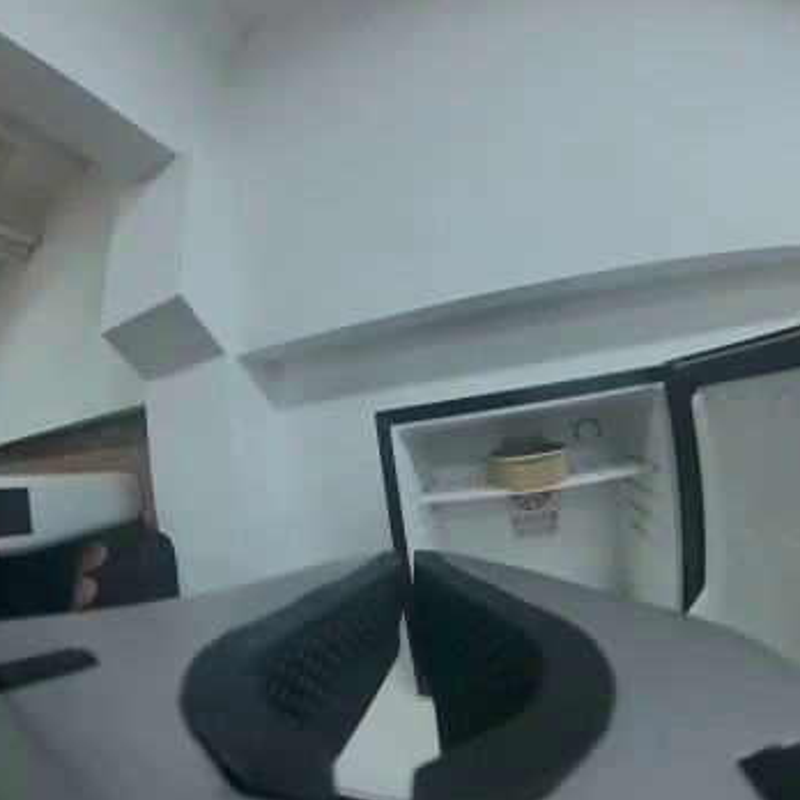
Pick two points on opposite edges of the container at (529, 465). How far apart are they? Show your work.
Physical size ≈ 11.3 cm
Edge pixels: (488, 467), (565, 459)
Size in pixels = √((565 - 488)² + (467 - 459)²) = 77 px
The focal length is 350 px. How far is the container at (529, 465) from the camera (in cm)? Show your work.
Depth = focal length × physical size / size in pixels = 350 × 11.3 / 77 = 51.4 cm
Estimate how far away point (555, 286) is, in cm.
74.3
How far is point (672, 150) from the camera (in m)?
0.644
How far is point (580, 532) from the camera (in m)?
0.590
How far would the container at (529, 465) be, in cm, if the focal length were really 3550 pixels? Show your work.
Depth = focal length × physical size / size in pixels = 3550 × 11.3 / 77 = 521.0 cm
